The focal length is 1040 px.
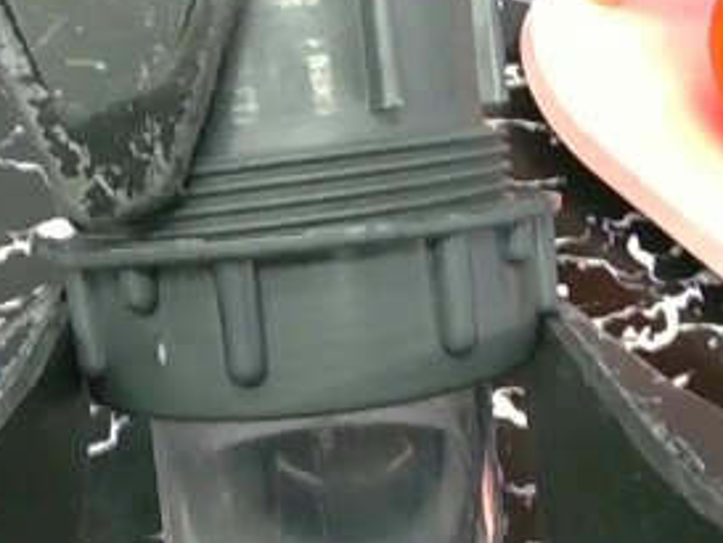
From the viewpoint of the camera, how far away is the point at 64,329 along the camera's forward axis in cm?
13.0

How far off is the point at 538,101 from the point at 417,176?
1.206 ft

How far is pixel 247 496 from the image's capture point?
4.81 inches

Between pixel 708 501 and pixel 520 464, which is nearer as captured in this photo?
pixel 708 501

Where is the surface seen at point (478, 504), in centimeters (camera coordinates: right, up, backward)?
(1.4, -2.9, -13.3)

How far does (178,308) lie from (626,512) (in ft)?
0.168

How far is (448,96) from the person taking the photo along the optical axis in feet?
0.401

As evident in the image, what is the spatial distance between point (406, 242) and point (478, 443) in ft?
0.103

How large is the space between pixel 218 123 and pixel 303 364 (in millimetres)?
28

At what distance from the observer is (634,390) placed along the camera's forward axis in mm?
111

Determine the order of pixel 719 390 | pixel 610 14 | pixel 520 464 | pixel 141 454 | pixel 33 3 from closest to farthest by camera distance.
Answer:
pixel 33 3
pixel 141 454
pixel 520 464
pixel 719 390
pixel 610 14

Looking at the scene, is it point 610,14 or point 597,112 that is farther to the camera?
point 610,14

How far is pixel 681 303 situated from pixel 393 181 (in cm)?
35.8

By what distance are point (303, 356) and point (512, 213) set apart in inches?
1.20

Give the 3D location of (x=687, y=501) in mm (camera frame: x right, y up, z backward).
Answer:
(27, -19, -88)

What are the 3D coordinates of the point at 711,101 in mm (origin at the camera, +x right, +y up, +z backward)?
(162, 79, -481)

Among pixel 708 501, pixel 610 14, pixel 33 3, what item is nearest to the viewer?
pixel 708 501

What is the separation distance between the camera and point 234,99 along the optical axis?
0.375ft

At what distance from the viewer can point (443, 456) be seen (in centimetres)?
12.5

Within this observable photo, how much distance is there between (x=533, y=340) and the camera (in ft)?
0.427

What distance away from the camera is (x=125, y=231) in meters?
0.117

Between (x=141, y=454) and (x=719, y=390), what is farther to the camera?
(x=719, y=390)

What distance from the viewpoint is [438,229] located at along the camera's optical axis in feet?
0.374
